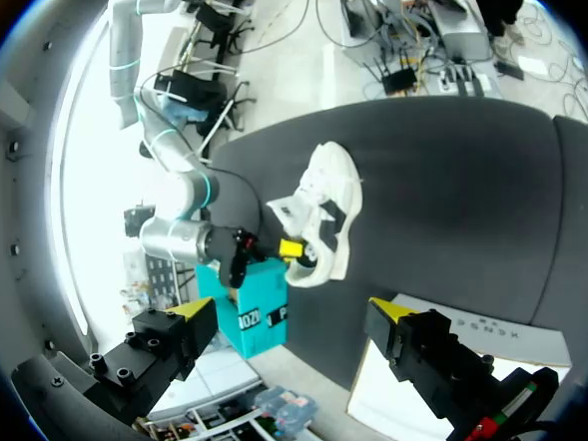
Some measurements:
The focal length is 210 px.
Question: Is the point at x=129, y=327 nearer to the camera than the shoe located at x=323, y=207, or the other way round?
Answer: The shoe located at x=323, y=207 is nearer the lens.

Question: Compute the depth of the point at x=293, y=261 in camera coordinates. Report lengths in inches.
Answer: Roughly 16.7 inches.

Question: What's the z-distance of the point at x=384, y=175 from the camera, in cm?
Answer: 35.1 centimetres, roughly.

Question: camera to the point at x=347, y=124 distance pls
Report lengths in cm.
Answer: 39.6 centimetres.

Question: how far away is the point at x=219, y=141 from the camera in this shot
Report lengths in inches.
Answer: The point at x=219, y=141 sits about 107.1 inches away.

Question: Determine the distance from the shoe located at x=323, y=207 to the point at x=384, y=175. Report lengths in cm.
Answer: roughly 12.8 centimetres

